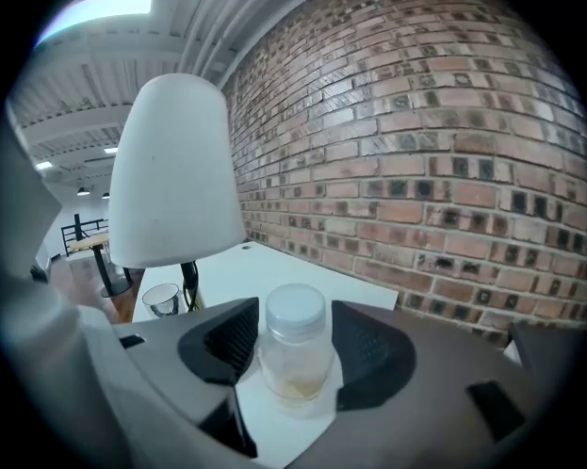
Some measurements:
Prompt: Camera-to-point [259, 216] range? Use centimeters.
Response: 80.6

Prompt: which one closer to camera, point [414, 267] or point [219, 308]?
Response: point [219, 308]

Prompt: How far into the scene is point [248, 192], counting from the camera? Use centimeters.
Response: 86.3

Prompt: Quick one: depth of point [347, 127]? Use centimeters.
Response: 36.5

Prompt: What's the z-distance of point [348, 168] from the camera? Use centimeters.
Response: 39.8

Prompt: What's the depth of point [412, 295] in this frame? Use centimeters.
Response: 31.7

Prompt: Point [347, 127] is how far from point [248, 192]? Use centimeters.
Response: 68.0

